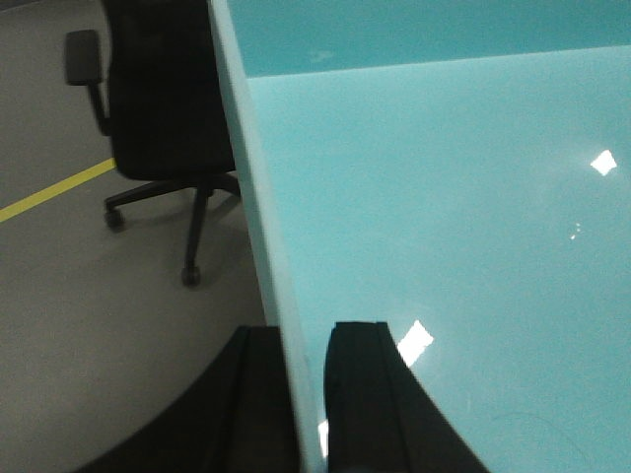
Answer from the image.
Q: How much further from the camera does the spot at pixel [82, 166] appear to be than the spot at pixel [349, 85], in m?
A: 1.45 m
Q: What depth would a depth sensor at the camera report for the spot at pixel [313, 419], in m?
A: 0.08 m
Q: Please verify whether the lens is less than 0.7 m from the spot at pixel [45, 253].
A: no
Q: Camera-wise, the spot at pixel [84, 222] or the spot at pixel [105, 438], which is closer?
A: the spot at pixel [105, 438]
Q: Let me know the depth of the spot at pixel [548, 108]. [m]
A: 0.25 m
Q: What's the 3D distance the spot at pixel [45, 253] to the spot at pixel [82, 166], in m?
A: 0.36 m
